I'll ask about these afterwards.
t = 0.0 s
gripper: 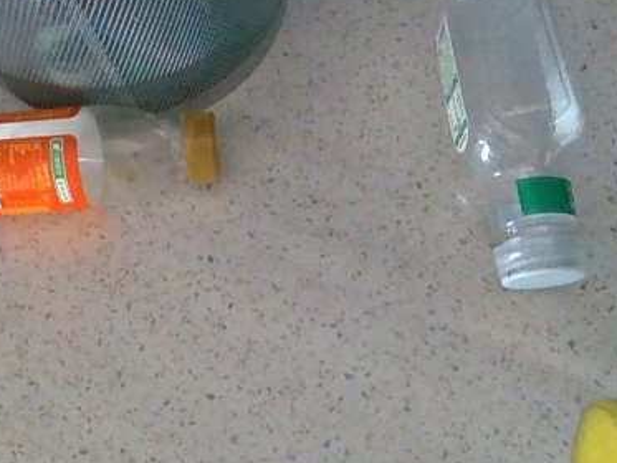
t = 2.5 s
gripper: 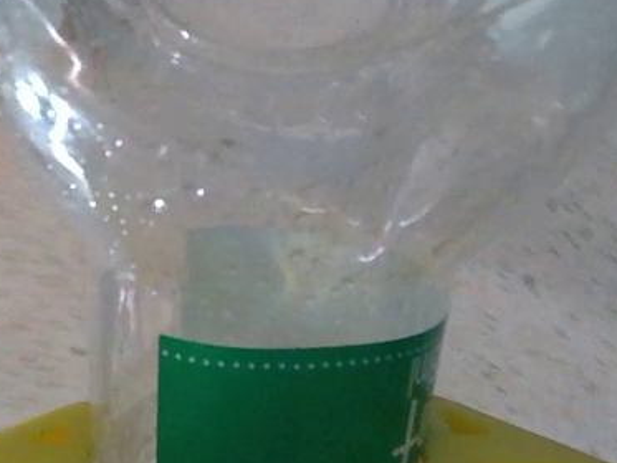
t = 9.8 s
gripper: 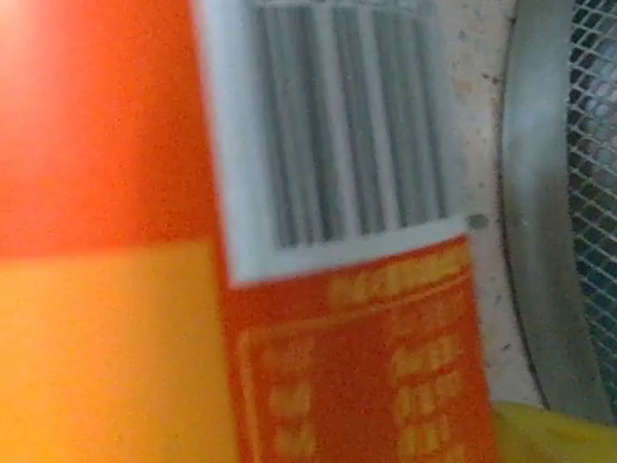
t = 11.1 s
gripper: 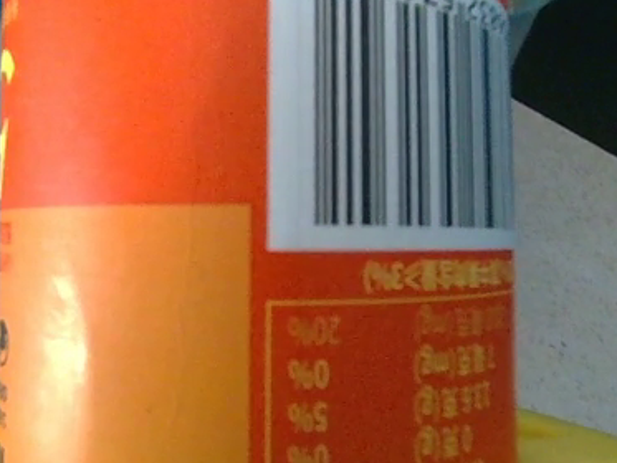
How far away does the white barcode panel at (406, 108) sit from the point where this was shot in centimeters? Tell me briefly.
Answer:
Maybe 5.9 centimetres.
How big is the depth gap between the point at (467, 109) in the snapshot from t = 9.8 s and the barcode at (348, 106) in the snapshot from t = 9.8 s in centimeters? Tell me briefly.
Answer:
Roughly 7.0 centimetres.
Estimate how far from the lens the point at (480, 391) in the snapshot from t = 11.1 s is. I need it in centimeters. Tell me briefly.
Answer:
6.3 centimetres from the camera.
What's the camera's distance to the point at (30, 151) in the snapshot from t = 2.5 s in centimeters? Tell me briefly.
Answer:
28.4 centimetres.
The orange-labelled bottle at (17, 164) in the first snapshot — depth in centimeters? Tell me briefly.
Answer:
It's about 32.6 centimetres away.
